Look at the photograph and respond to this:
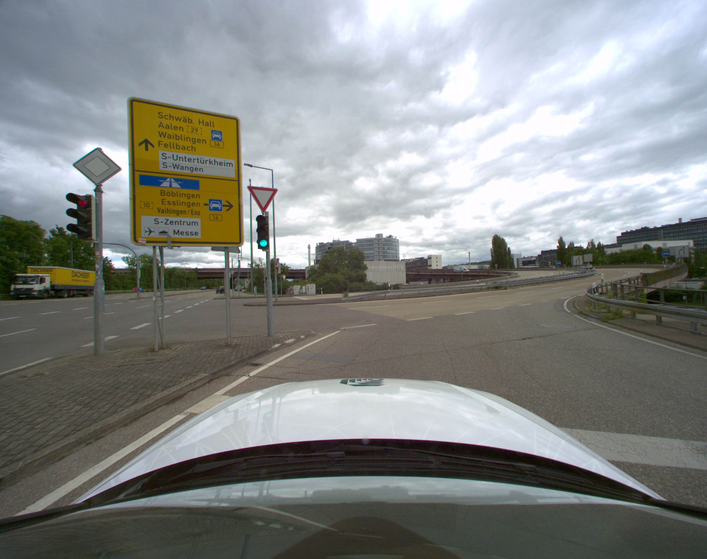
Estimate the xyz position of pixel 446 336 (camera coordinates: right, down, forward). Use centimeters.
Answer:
(243, 160, 726)

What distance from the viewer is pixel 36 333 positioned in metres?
8.95

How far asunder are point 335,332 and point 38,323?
13112 millimetres

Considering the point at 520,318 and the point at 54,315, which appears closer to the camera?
the point at 520,318

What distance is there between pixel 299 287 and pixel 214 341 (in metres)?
41.4

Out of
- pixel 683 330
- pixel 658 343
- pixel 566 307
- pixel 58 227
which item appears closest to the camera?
pixel 658 343

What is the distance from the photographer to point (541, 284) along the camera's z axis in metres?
34.5

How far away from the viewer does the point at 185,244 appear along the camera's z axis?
616 cm

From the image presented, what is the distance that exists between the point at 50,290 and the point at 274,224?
33715mm

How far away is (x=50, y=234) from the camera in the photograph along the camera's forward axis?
142 ft

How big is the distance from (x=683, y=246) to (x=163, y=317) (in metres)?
60.0

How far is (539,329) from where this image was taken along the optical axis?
8.15 meters

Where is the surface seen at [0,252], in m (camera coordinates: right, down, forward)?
(-43.07, -3.01, 31.88)

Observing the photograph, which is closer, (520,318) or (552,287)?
(520,318)

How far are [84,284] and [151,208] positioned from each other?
50667 mm

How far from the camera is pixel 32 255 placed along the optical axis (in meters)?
35.7

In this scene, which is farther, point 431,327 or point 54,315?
point 54,315

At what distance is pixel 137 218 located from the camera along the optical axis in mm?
5812

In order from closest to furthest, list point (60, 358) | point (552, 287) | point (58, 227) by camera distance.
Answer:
point (60, 358) → point (552, 287) → point (58, 227)

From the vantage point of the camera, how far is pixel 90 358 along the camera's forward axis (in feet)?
17.5

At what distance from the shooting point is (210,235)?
6.34 m

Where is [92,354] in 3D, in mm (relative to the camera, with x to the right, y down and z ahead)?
(-5609, 1599, 5584)

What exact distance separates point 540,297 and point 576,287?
38.0ft
